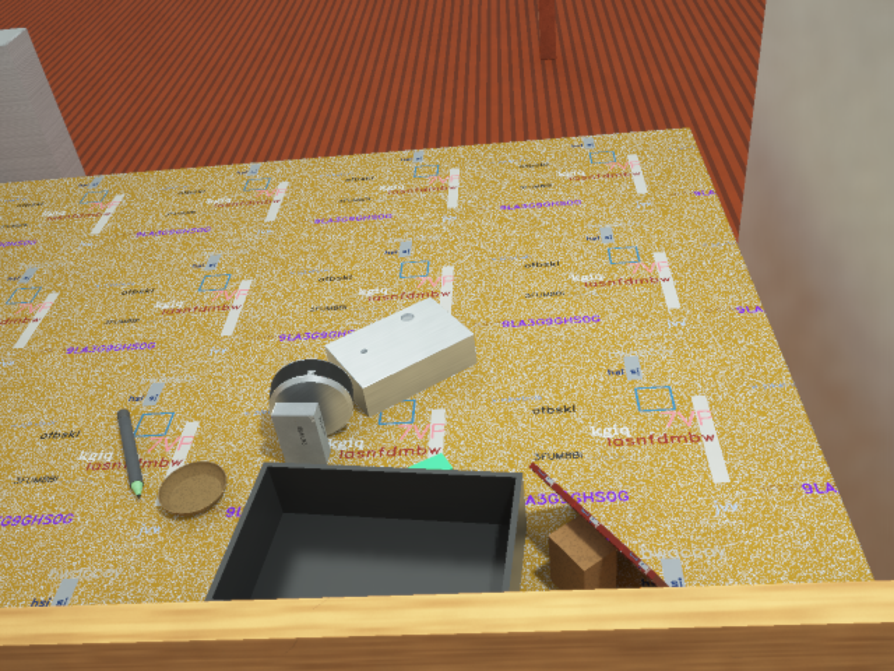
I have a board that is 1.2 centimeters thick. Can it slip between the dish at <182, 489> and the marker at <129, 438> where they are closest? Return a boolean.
true
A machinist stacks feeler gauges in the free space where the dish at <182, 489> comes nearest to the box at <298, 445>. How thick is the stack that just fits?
5.8 centimeters
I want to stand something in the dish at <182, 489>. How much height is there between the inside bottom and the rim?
1.1 centimeters
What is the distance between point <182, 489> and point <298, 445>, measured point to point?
12.5 centimeters
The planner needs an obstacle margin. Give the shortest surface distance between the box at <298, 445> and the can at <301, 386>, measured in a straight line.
1.0 centimeters
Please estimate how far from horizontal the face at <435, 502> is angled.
90°
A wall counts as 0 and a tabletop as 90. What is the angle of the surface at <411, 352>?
90°
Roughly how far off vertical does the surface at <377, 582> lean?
90°
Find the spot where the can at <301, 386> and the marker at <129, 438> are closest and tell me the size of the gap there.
14.2 centimeters
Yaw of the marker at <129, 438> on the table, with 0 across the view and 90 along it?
67°
